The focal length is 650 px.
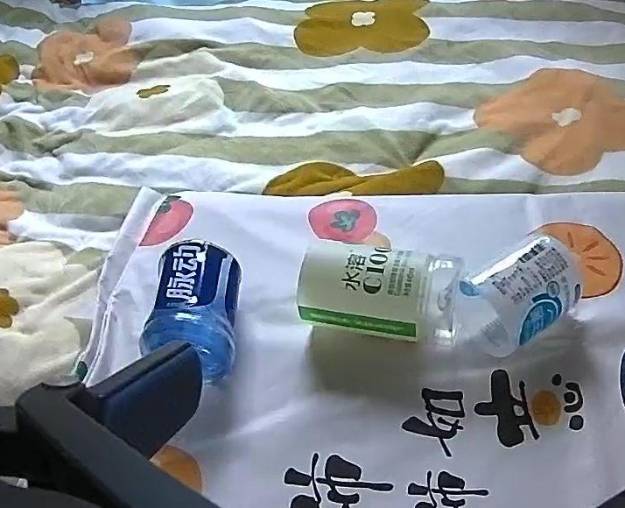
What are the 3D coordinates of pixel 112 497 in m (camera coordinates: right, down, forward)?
(-0.025, 0.029, 0.072)

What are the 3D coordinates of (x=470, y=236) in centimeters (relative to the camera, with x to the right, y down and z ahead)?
(12.9, -1.3, 52.6)

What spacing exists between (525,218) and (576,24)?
0.834 meters

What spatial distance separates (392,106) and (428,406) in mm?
694

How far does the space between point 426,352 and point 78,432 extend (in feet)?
1.239

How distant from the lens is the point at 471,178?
86.0cm

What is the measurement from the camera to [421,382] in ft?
1.406

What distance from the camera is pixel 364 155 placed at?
3.085 feet

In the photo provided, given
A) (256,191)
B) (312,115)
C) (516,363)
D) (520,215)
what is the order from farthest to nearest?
(312,115) → (256,191) → (520,215) → (516,363)

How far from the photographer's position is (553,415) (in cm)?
39.3

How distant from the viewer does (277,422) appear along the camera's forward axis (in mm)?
421

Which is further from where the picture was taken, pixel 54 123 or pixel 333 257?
pixel 54 123

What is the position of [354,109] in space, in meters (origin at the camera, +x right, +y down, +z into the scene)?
(0.066, -0.230, 1.027)

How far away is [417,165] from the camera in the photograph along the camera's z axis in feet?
2.967

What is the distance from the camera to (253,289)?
20.09 inches

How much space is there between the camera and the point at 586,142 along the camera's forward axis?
0.900 metres

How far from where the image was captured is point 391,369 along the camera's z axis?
0.439 m

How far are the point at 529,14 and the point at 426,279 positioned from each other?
3.241 feet

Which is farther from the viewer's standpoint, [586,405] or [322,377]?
[322,377]

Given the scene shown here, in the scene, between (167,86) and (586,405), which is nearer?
(586,405)

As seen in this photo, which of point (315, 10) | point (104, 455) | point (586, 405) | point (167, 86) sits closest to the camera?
point (104, 455)

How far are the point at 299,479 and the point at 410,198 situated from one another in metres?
0.281

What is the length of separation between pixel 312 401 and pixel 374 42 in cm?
88.7
